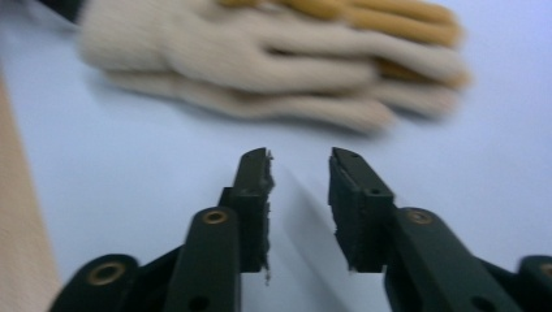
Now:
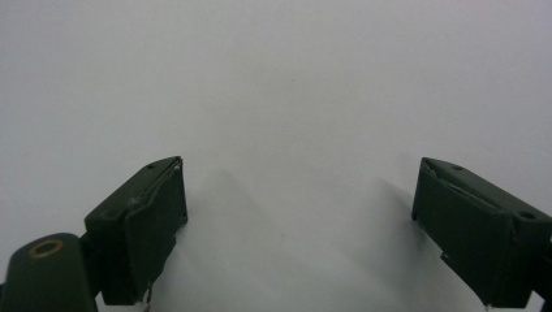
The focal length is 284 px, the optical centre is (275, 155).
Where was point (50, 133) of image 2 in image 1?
[318, 216]
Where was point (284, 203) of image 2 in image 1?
out of view
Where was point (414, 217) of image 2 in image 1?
on the gripper
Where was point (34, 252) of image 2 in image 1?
on the gripper
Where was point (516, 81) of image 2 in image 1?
out of view
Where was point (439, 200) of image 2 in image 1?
on the gripper
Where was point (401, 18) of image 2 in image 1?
out of view
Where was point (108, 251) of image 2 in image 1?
on the gripper
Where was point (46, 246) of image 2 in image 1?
on the gripper
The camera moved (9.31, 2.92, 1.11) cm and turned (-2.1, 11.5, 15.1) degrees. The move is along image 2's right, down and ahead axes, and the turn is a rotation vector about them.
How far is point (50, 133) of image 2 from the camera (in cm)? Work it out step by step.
Same point in image 1: (318, 216)
Lens distortion: small
With the camera's turn undone = (318, 216) rotated by (2.1, -11.5, -15.1) degrees = (274, 199)
Disparity in x = 274 − 50 = 224 px
Pixels from centre = 274 − 275 = -1 px
Depth = (focal length × move right − pixels from centre × move ahead) / disparity = (284 × 9.31 − (-1) × 1.11) / 224 = (2644.04 − (-1.11)) / 224 = 2645.15 / 224 = 11.8 cm
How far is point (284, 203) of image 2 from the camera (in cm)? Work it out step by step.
Same point in image 1: out of view, so can't triangulate
Estimated depth ≈ 10.6 cm
